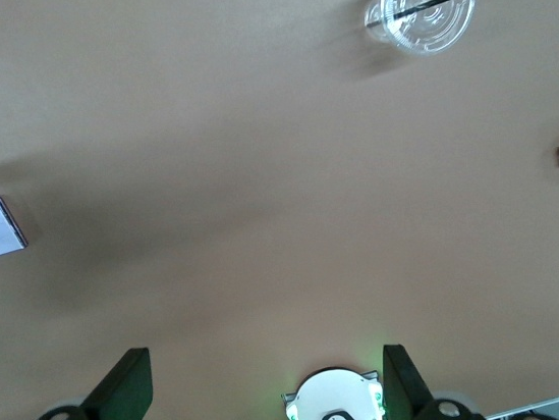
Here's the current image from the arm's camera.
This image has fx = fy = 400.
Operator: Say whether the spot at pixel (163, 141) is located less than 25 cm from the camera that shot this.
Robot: No.
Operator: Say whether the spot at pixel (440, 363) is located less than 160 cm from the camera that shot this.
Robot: Yes.
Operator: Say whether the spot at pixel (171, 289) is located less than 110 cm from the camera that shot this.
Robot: Yes.
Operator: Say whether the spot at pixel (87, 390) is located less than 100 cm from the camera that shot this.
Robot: Yes.
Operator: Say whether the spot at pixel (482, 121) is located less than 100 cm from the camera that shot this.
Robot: Yes.
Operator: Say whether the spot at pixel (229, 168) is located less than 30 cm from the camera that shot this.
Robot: No.
